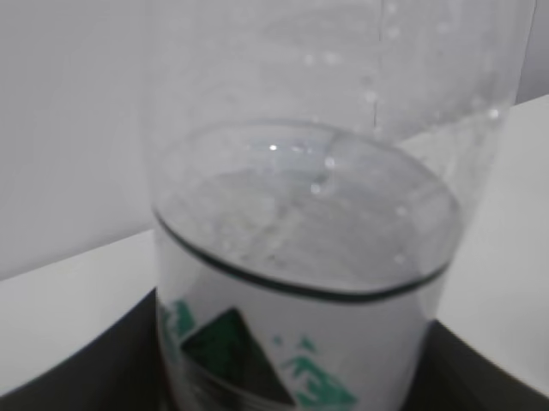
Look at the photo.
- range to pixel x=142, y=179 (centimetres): 33.4
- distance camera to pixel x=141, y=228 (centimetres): 34.9
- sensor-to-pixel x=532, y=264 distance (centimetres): 28.8
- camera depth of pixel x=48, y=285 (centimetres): 29.5
